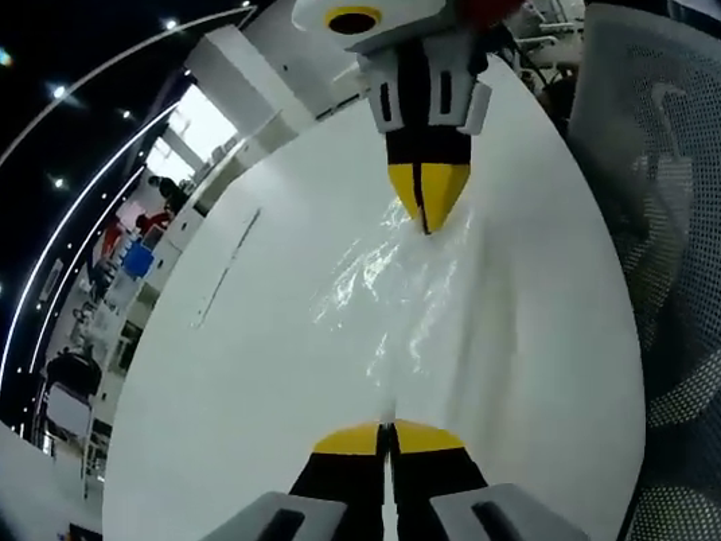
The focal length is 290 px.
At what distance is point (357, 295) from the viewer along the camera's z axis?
0.271 metres

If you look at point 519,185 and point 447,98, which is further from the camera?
point 519,185

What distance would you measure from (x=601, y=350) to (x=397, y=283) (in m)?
0.174

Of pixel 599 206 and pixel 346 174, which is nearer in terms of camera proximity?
pixel 599 206

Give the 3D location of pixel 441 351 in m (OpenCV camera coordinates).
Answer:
(0.056, 0.056, 0.187)

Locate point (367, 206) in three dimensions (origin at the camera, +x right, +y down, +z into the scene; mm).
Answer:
(9, -81, 357)

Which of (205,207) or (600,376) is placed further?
(205,207)

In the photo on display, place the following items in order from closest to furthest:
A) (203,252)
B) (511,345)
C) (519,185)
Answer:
1. (511,345)
2. (519,185)
3. (203,252)

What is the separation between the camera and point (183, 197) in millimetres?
3509

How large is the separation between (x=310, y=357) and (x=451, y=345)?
0.135 meters

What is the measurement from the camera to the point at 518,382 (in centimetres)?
14.3

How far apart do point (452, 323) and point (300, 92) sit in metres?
5.119

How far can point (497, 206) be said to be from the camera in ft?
0.773

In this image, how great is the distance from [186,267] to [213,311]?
49.6 centimetres

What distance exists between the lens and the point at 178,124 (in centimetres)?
422.8

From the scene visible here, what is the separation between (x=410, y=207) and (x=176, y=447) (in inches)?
17.99

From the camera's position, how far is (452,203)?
169 mm

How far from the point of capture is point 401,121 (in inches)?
6.47

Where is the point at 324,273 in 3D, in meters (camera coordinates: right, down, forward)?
(-0.040, 0.004, 0.321)

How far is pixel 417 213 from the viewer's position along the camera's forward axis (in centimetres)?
18.7

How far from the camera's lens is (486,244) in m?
0.219

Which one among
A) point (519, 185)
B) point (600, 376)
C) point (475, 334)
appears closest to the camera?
point (600, 376)

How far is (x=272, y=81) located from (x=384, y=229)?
4.155 metres
